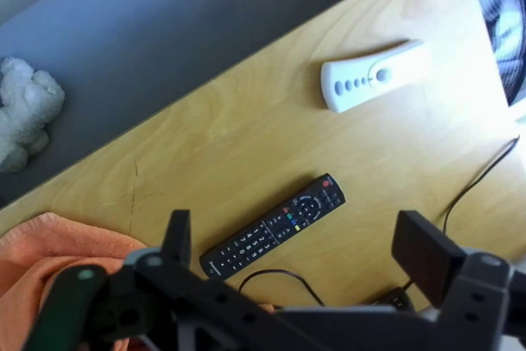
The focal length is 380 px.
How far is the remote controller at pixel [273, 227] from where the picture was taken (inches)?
Somewhere near 19.8 inches.
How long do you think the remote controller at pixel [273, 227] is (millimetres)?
211 millimetres, roughly.
